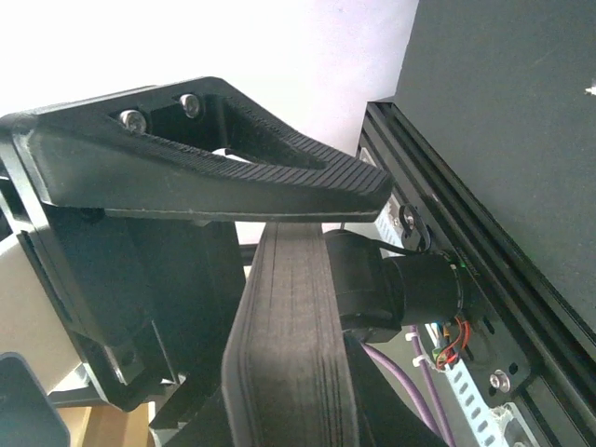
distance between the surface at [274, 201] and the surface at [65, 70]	512mm.
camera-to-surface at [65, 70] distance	458mm.
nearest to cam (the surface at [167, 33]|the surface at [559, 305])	The surface at [559, 305].
